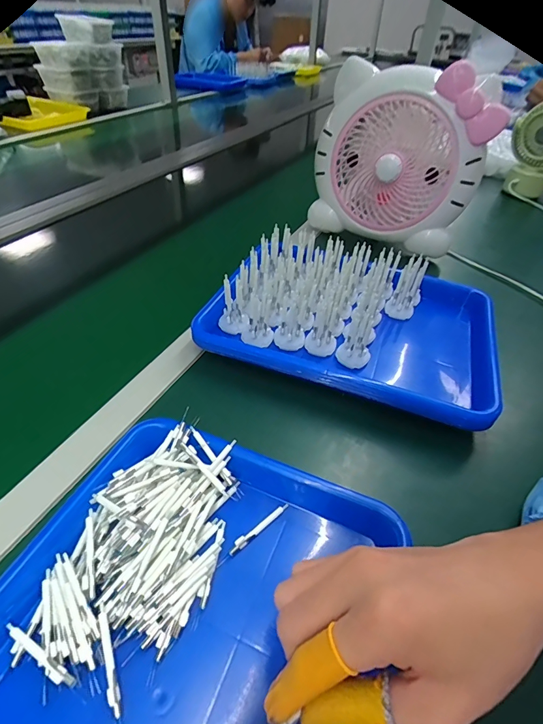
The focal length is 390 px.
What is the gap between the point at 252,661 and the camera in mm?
248

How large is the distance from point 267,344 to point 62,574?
0.925 feet

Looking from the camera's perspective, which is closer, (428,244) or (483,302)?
(483,302)

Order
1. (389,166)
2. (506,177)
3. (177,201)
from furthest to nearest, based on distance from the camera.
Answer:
(177,201)
(506,177)
(389,166)

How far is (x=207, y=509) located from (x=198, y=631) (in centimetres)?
7.8

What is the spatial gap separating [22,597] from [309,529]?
0.206 metres

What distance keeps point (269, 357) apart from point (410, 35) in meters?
1.641

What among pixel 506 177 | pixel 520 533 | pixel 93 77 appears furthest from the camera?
pixel 93 77

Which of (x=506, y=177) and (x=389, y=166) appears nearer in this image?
(x=389, y=166)

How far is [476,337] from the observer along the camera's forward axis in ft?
1.476

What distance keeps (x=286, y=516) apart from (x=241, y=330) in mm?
217

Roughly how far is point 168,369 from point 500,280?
49.8 cm

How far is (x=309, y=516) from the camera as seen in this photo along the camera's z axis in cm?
32.1

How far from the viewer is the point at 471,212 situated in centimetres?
66.8

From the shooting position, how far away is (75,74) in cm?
109.4

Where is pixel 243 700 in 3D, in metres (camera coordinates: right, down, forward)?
(-0.017, 0.204, 0.234)

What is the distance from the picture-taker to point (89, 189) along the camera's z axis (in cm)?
132.2

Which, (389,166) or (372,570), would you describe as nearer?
(372,570)

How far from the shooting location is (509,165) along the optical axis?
28.41 inches

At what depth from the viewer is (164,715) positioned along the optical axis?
226 mm

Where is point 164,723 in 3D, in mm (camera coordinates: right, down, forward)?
(-61, 208, 223)

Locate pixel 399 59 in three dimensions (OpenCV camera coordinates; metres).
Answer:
(0.413, -0.975, 1.251)

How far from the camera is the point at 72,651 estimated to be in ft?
0.767
